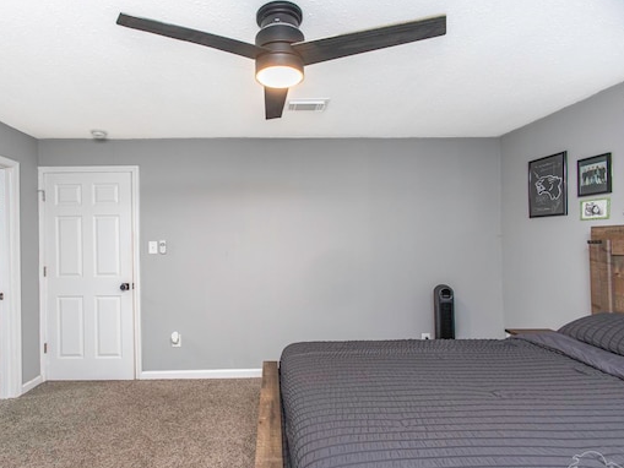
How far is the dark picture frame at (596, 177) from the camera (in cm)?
248.8
